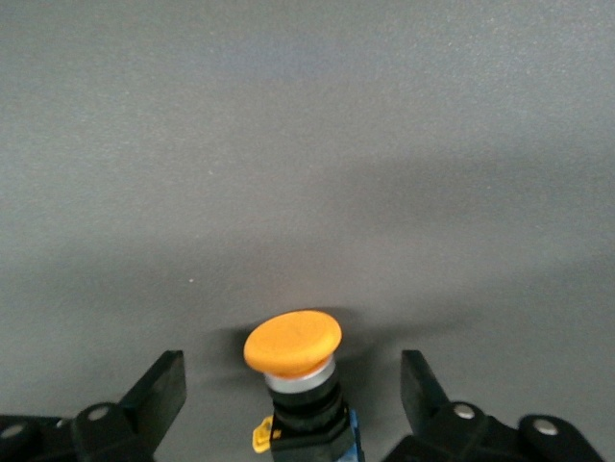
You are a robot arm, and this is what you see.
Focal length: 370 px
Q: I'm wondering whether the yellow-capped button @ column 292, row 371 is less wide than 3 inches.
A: yes
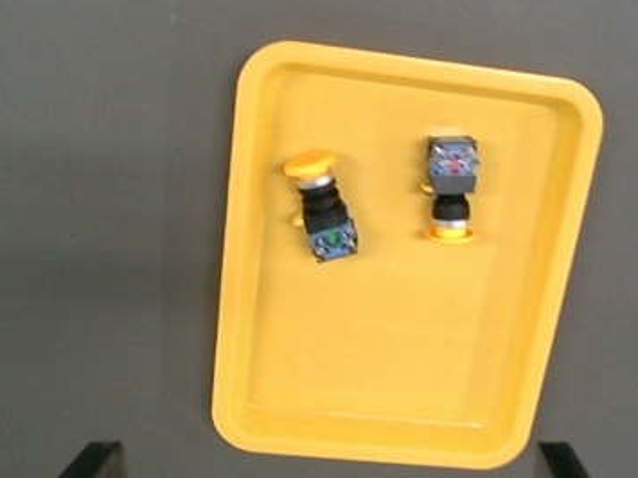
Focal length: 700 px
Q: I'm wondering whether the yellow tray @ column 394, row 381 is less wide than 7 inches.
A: no
